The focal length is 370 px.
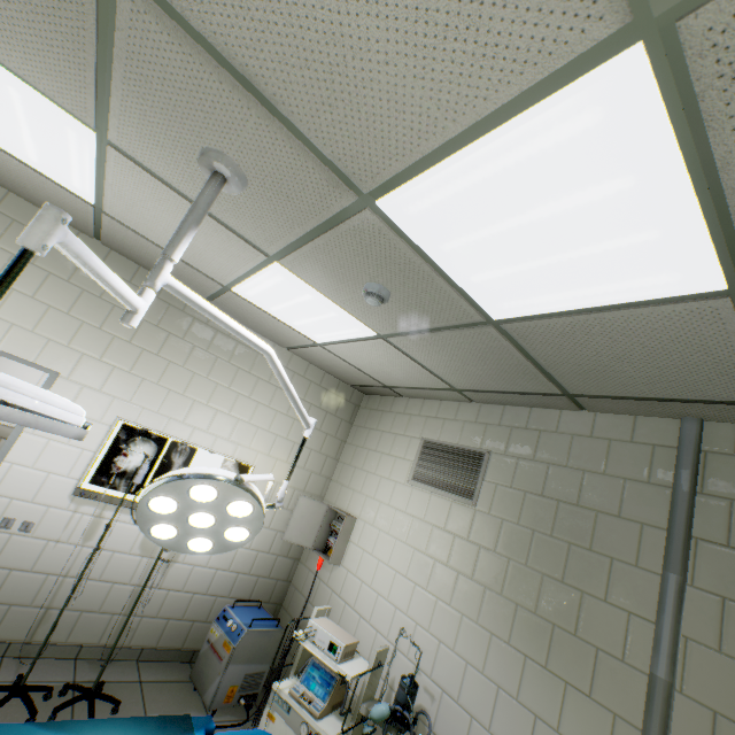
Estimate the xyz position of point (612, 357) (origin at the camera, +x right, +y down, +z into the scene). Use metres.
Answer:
(1.31, -0.05, 1.97)

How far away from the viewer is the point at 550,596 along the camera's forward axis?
7.88 feet

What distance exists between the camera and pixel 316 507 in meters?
4.20

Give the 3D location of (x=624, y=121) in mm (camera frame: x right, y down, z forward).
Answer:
(660, -634, 945)

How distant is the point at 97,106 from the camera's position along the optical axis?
1.65 meters

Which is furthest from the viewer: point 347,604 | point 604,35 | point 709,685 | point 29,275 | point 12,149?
point 347,604

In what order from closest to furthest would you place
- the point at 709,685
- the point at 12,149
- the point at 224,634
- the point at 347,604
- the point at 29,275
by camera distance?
the point at 709,685 → the point at 12,149 → the point at 29,275 → the point at 224,634 → the point at 347,604

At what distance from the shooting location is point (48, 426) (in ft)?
3.86

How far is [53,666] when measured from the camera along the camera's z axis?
9.75 ft

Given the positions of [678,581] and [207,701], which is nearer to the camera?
[678,581]

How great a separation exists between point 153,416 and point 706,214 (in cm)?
401

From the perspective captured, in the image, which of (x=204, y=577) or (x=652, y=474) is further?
(x=204, y=577)

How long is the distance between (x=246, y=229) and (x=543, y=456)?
265 cm

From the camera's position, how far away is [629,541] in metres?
2.23

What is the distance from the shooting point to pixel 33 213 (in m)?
3.03

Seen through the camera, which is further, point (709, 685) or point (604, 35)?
point (709, 685)

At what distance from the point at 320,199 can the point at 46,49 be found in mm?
1173

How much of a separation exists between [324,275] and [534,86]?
1.52 m

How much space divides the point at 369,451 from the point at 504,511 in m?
1.85

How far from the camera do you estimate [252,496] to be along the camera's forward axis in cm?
183

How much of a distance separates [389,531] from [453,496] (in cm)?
79

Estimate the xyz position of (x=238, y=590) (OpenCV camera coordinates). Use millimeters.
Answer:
(-1399, 2418, 3979)

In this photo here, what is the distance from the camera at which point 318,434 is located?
15.1ft
